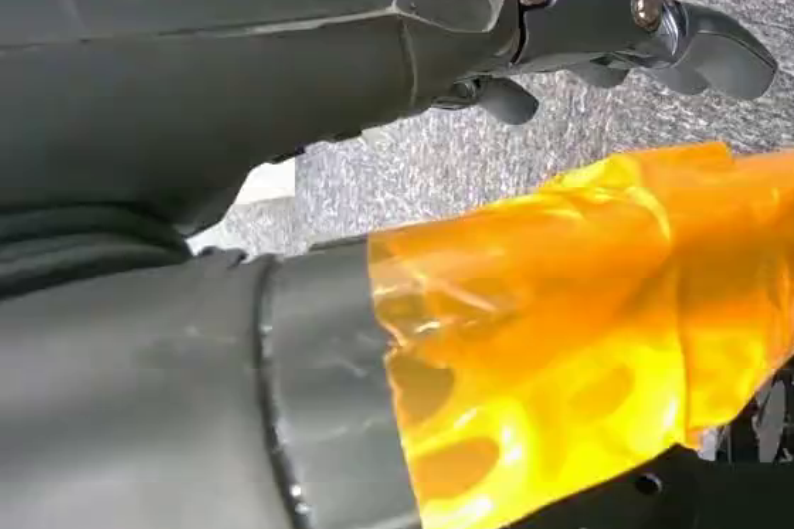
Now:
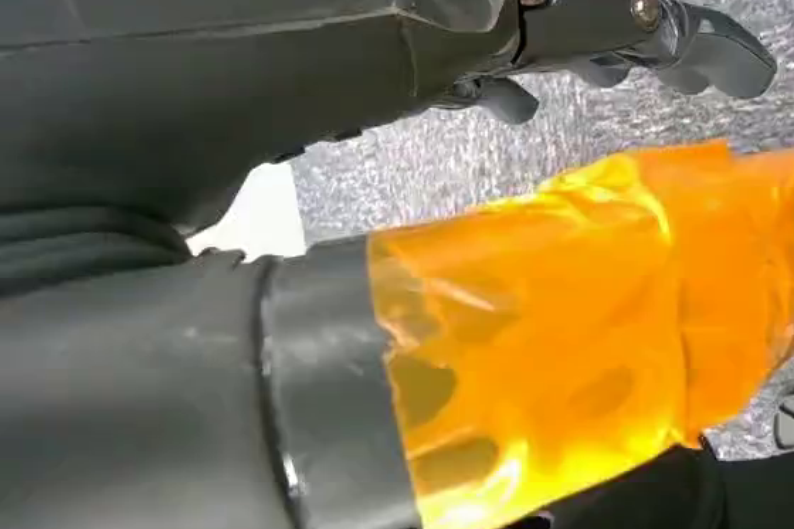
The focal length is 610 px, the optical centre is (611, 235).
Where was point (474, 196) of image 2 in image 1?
hidden
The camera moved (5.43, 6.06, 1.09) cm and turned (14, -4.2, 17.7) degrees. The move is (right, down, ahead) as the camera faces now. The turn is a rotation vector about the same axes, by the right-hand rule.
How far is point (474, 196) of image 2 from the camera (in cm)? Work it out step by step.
Same point in image 1: hidden, so can't triangulate
Estimated depth ≈ 90.7 cm
